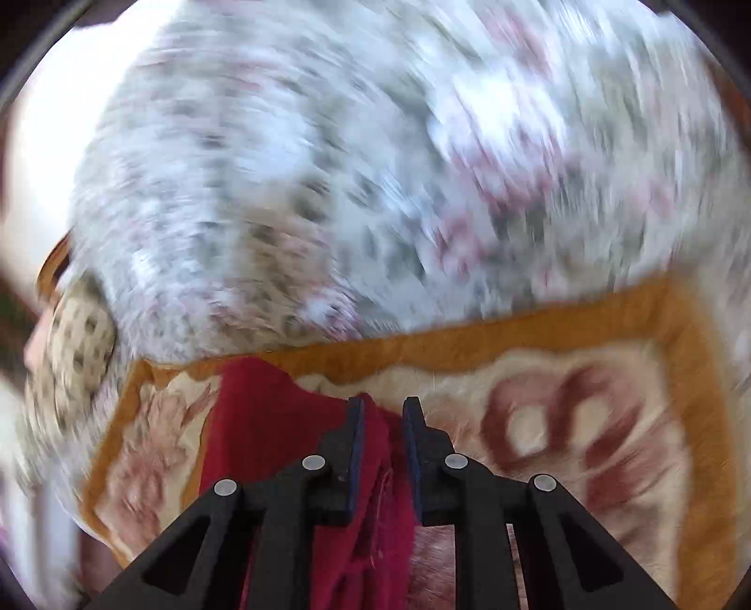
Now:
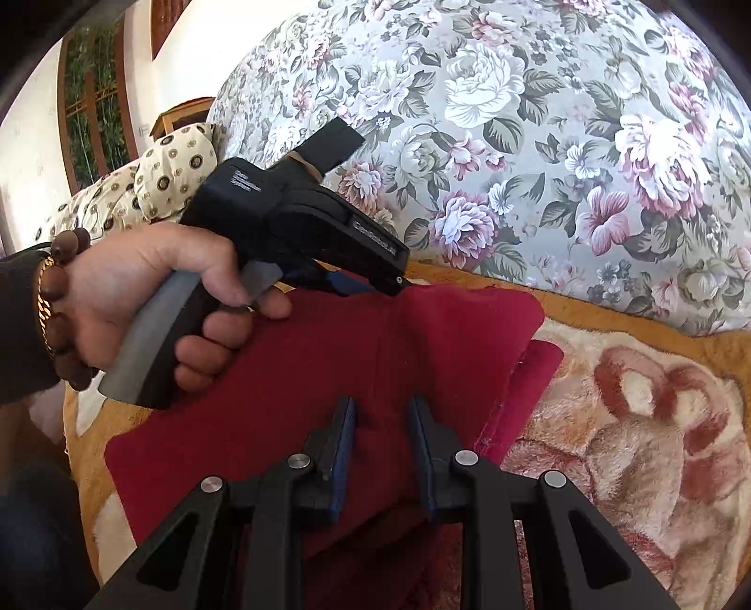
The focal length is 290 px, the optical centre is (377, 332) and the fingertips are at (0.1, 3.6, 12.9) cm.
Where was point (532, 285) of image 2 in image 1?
[411, 333]
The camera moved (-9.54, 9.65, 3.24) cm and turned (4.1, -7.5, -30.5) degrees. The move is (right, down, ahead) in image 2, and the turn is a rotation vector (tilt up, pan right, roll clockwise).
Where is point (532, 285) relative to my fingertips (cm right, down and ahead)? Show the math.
In image 1: (411, 333)
Lens distortion: significant, but it mostly cancels in the depth
Without the rotation = (411, 333) rotated by (-4.1, 7.5, 30.5) degrees = (438, 381)
Shift in y = 381 - 285 = 96 px
Pixels from centre = 381 - 332 = 49 px
Depth = (focal length * move down - pixels from centre * move ahead) / shift = (290 * 9.65 - 49 * 3.24) / 96 = (2798.5 - 158.76) / 96 = 2639.74 / 96 = 27.5 cm
Right of the camera: about 16.6 cm
Down from the camera: about -4.9 cm
From the fingertips = (right, down, depth) - fingertips = (16.6, -4.9, 27.5) - (0.1, 3.6, 12.9) = (16.5, -8.5, 14.6) cm
Is that point where the fingertips would close? no
